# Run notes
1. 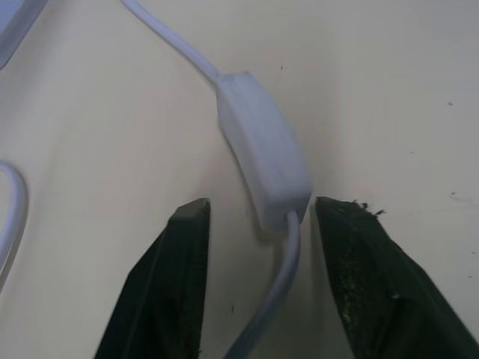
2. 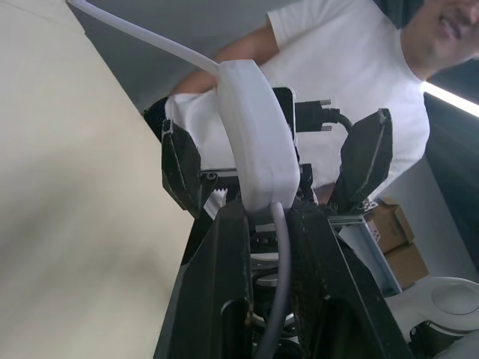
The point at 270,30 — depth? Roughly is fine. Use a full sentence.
The point at 270,30 appears at a camera distance of 725 millimetres.

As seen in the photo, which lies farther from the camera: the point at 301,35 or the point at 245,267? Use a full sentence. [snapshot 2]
Of the pair the point at 301,35 and the point at 245,267, the one farther out is the point at 301,35.

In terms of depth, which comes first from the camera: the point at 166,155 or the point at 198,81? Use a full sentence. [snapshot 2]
In the comparison between the point at 166,155 and the point at 198,81, the closer to the camera is the point at 166,155.

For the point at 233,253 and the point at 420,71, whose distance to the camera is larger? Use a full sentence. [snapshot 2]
From the camera's viewpoint, the farther of the point at 233,253 and the point at 420,71 is the point at 420,71.

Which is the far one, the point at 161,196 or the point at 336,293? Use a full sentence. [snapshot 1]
Seen from the camera, of the point at 161,196 and the point at 336,293 the further one is the point at 161,196.

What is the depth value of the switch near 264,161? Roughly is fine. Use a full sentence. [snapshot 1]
From the lens, the switch near 264,161 is about 88 millimetres away.

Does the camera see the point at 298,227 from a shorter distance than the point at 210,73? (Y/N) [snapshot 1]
Y

